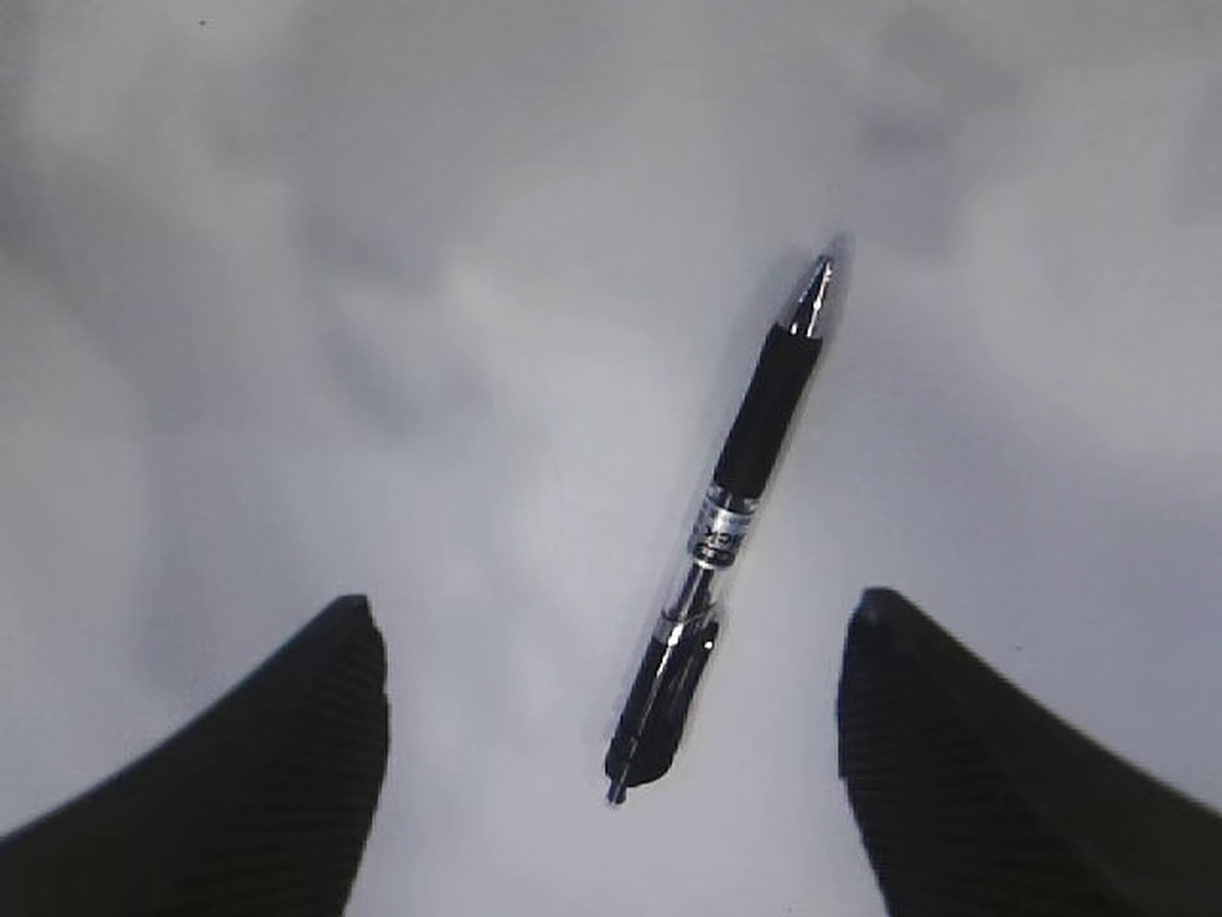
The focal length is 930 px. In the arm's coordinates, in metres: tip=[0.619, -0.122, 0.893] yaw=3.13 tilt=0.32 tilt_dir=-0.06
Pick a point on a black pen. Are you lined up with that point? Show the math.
Black pen: at (684, 631)
Spot straight below the gripper: (738, 369)
Gap right in the picture ≈ -0.006 m
Gap up in the picture ≈ -0.060 m
Picture right, in the arm's axes = (cos(yaw), sin(yaw)) = (cos(3.13), sin(3.13)) = (-1.000, 0.012)
Picture up, in the arm's axes = (-sin(yaw), cos(yaw)) = (-0.012, -1.000)
Move = gap right · picture right + gap up · picture up = -0.006 · (-1.000, 0.012) + (-0.060) · (-0.012, -1.000) = (0.007, 0.060) m
Goal = tip + move = (0.619, -0.122) + (0.007, 0.060) = (0.626, -0.062) m
Length of the move = √(0.007² + 0.060²) = 0.060 m
Lined up (within 0.02 m)? 0.060 ≥ 0.02, so no
